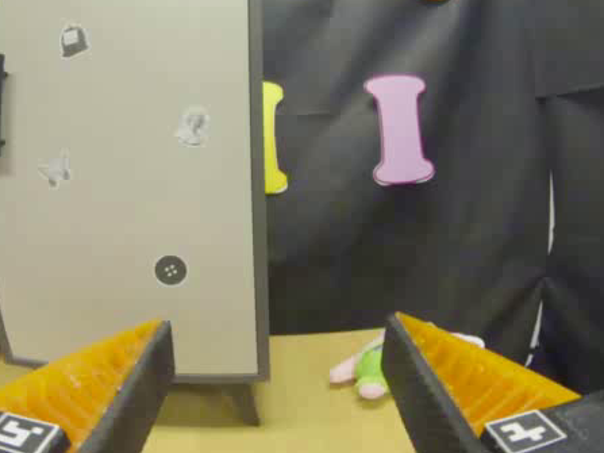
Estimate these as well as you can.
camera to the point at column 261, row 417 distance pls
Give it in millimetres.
706 mm
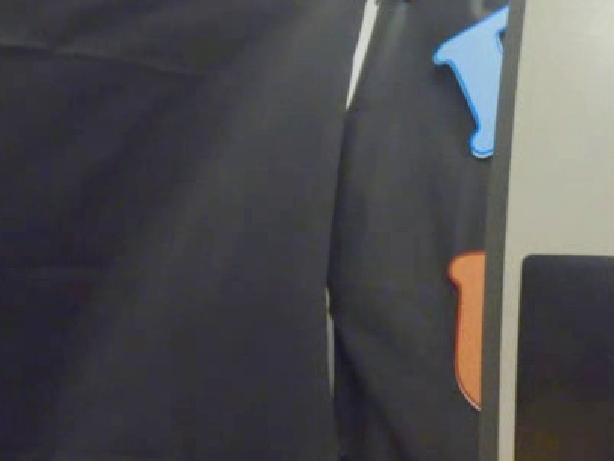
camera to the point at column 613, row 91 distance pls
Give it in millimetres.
142 mm
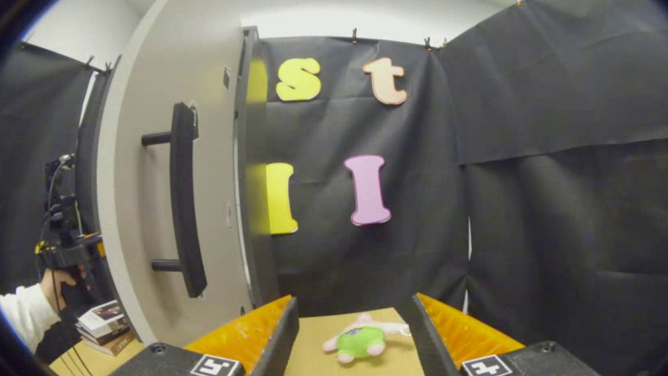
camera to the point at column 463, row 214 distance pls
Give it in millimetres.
959 mm
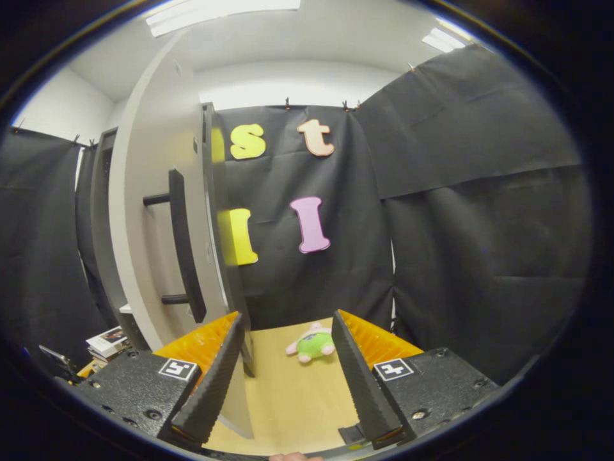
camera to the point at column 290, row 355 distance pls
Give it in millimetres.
621 mm
